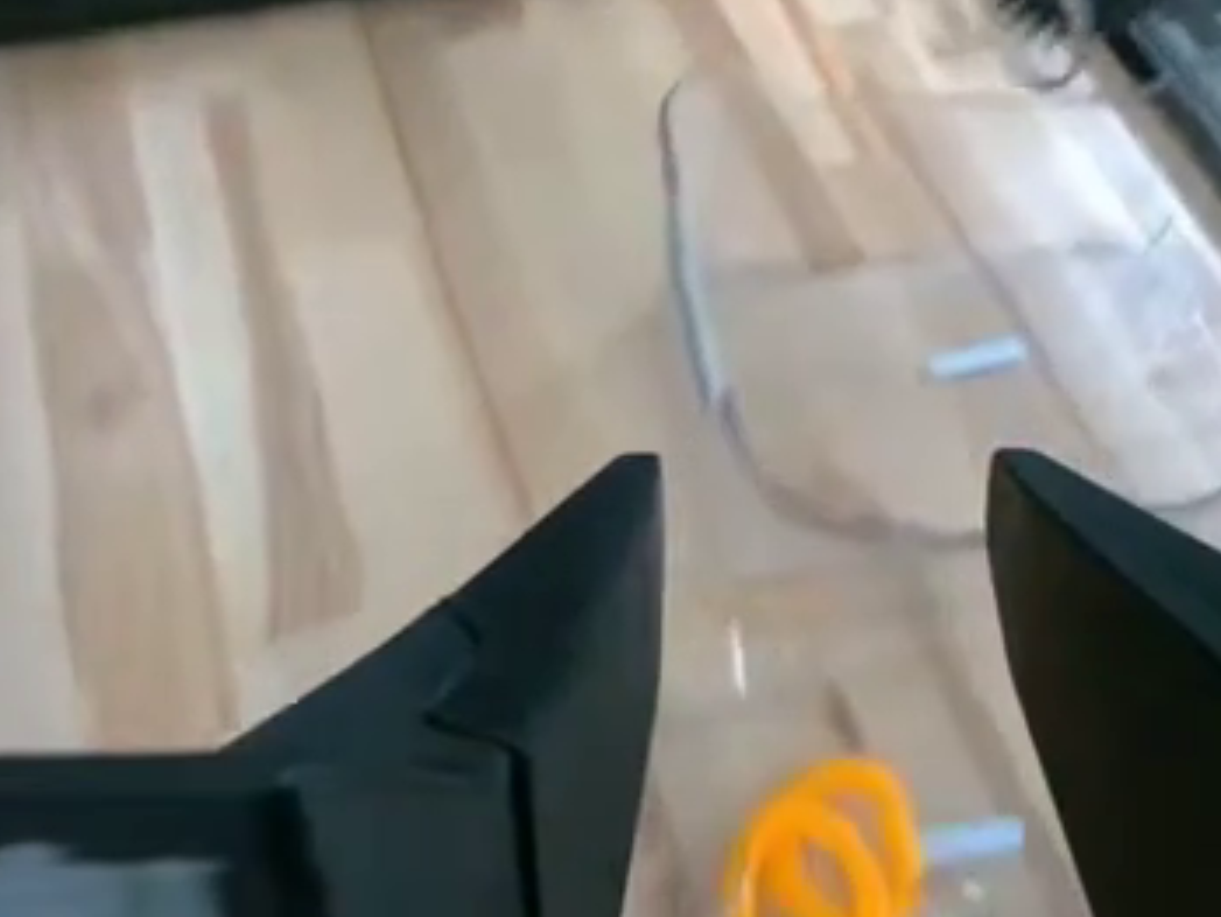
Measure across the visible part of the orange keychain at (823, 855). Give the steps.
Physical size ≈ 5.7 cm
Edge pixels: (729, 855), (921, 855)
Size in the image = 921 - 729 = 192 px
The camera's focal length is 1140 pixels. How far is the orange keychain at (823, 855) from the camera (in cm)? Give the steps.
Depth = focal length · physical size / size in the image = 1140 · 5.7 / 192 = 33.8 cm
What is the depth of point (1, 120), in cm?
44.5
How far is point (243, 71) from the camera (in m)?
0.479
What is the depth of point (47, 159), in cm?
43.9
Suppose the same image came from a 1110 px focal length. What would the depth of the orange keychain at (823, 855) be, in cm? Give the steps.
Depth = focal length · physical size / size in the image = 1110 · 5.7 / 192 = 33.0 cm
